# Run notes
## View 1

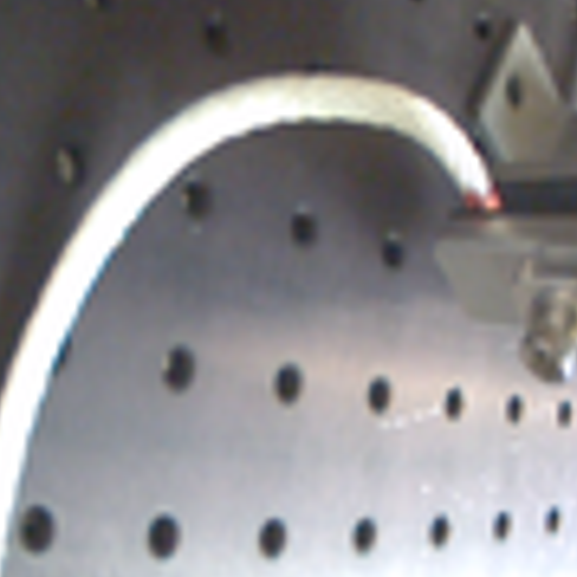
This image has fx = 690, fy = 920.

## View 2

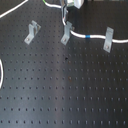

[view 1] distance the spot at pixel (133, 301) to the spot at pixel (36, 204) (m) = 0.02
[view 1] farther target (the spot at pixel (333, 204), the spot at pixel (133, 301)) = spot at pixel (333, 204)
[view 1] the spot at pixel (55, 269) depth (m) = 0.11
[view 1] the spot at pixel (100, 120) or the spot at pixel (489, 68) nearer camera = spot at pixel (100, 120)
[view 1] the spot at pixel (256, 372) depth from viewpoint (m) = 0.14
